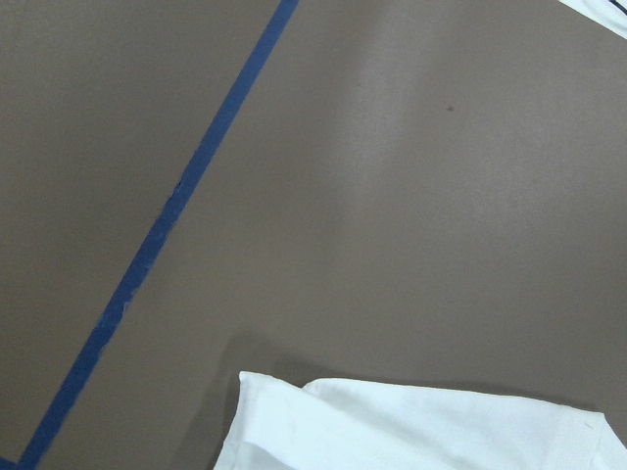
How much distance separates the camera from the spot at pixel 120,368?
Close to 240 millimetres.
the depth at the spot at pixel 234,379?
The camera is 251 millimetres from the spot at pixel 234,379.
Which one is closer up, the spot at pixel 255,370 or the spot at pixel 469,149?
The spot at pixel 255,370 is closest.
